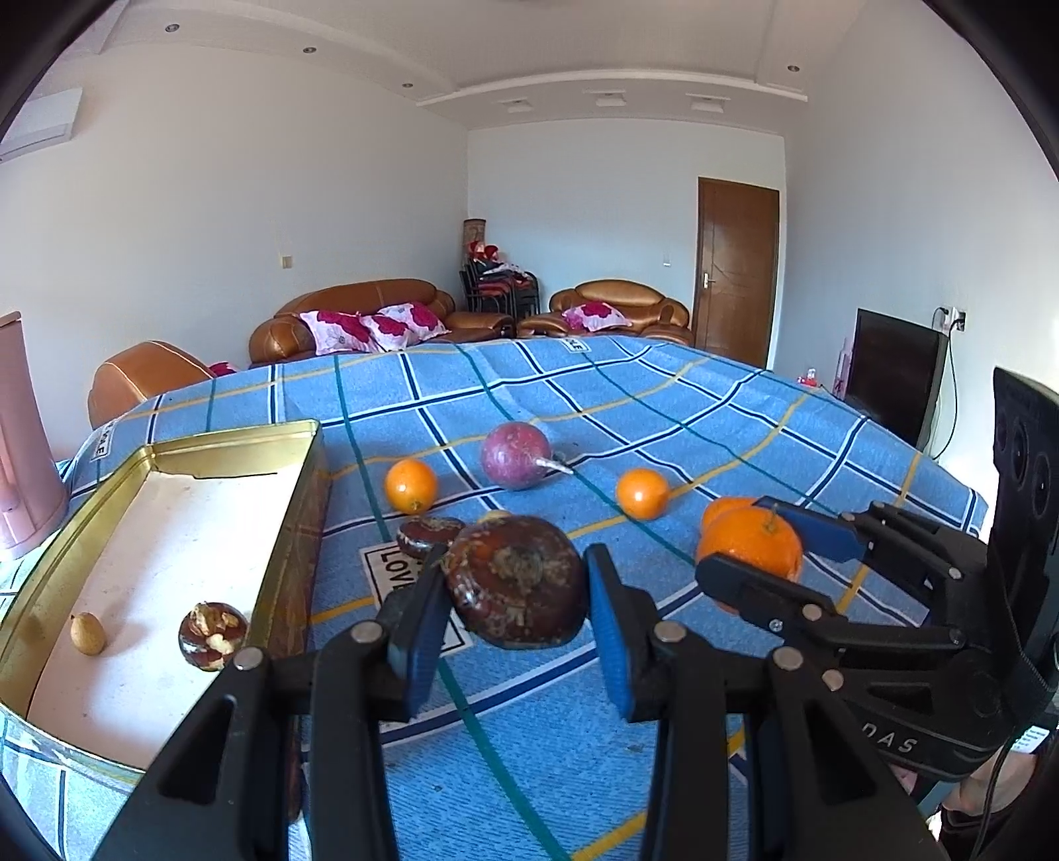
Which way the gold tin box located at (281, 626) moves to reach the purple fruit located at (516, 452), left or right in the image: right.
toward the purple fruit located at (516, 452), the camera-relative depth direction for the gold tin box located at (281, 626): farther
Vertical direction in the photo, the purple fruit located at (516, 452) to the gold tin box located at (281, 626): down.
